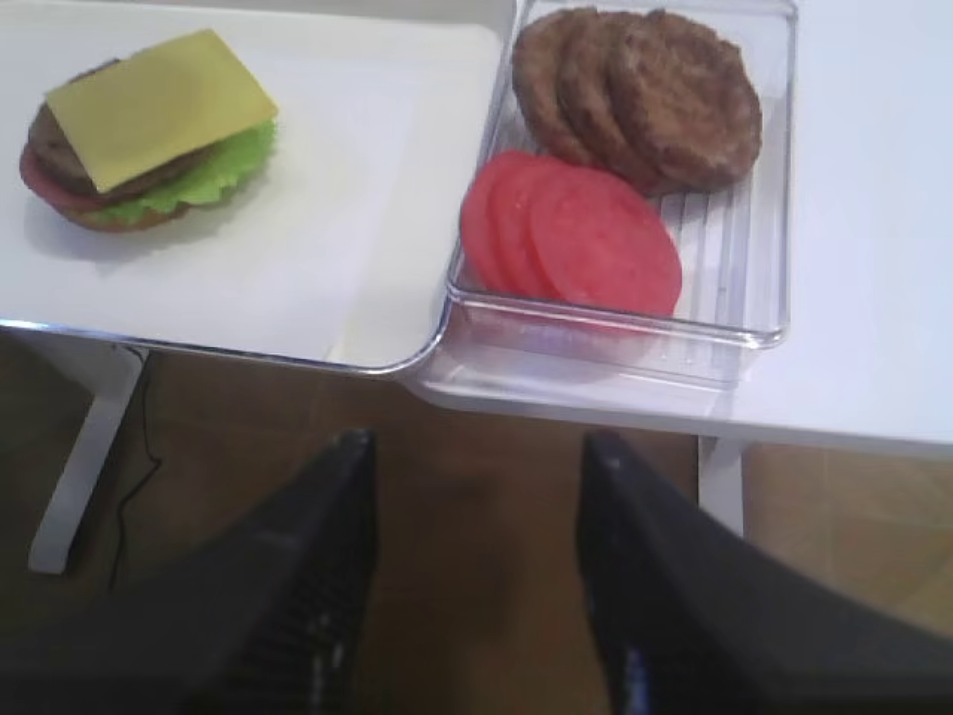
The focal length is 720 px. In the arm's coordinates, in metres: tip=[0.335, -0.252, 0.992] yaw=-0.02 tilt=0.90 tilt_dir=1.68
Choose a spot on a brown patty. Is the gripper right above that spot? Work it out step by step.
Brown patty: at (584, 85)
Spot straight below the gripper: (547, 628)
Error right in the image ≈ 0.030 m
Error up in the image ≈ 0.218 m
Image right, in the arm's axes = (cos(yaw), sin(yaw)) = (cos(-0.02), sin(-0.02)) = (1.000, -0.020)
Image up, in the arm's axes = (-sin(yaw), cos(yaw)) = (0.020, 1.000)
Move = error right × image right + error up × image up = 0.030 × (1.000, -0.020) + 0.218 × (0.020, 1.000) = (0.034, 0.217) m
Goal = tip + move = (0.335, -0.252) + (0.034, 0.217) = (0.369, -0.035) m
Length of the move = √(0.034² + 0.217²) = 0.220 m
Lined up (within 0.02 m)? 0.220 ≥ 0.02, so no
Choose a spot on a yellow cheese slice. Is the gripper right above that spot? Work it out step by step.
Yellow cheese slice: at (183, 93)
Spot straight below the gripper: (547, 628)
Error right in the image ≈ -0.165 m
Error up in the image ≈ 0.241 m
Image right, in the arm's axes = (cos(yaw), sin(yaw)) = (cos(-0.02), sin(-0.02)) = (1.000, -0.020)
Image up, in the arm's axes = (-sin(yaw), cos(yaw)) = (0.020, 1.000)
Move = error right × image right + error up × image up = -0.165 × (1.000, -0.020) + 0.241 × (0.020, 1.000) = (-0.160, 0.244) m
Goal = tip + move = (0.335, -0.252) + (-0.160, 0.244) = (0.175, -0.008) m
Length of the move = √((-0.160)² + 0.244²) = 0.292 m
Lined up (within 0.02 m)? 0.292 ≥ 0.02, so no
